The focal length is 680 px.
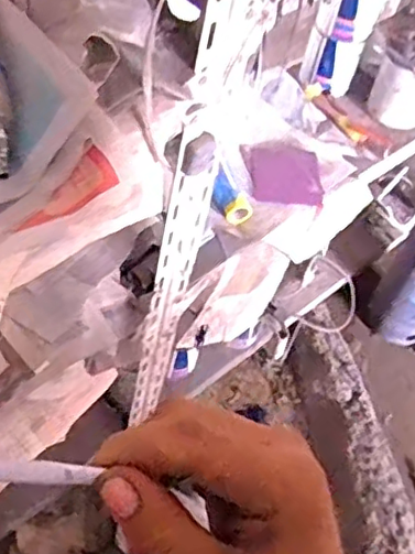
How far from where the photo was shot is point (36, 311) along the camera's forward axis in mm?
895

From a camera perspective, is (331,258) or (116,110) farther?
(331,258)

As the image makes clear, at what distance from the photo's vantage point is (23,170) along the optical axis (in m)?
0.49

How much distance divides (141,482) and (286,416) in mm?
1431

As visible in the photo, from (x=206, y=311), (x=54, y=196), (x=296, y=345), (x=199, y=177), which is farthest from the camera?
(x=296, y=345)

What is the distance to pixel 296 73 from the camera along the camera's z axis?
4.454 ft

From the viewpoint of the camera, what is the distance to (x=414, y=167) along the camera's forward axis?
1925 mm

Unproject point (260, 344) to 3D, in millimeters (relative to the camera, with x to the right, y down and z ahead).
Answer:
(120, 155, 1608)

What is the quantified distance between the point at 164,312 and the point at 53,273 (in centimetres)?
20.4

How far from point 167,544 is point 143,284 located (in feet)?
2.54

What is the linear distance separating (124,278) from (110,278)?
5.1 cm

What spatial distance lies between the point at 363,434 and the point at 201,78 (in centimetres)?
111.7

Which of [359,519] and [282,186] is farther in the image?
[359,519]

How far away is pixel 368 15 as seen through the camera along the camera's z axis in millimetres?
1392

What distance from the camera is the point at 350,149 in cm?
130.9

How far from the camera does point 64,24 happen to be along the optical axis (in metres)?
0.55

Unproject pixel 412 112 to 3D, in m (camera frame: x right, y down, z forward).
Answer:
(0.390, -0.317, 1.347)

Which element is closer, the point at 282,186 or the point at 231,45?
the point at 231,45

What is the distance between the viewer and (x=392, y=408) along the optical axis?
1.71m

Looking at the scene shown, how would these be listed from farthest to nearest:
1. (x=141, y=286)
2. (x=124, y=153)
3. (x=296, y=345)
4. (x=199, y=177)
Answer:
(x=296, y=345), (x=141, y=286), (x=199, y=177), (x=124, y=153)

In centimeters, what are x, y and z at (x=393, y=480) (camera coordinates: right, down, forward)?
(39.7, 44.0, 153.7)

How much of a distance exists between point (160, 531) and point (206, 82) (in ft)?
1.69

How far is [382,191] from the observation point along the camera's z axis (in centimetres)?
198.2
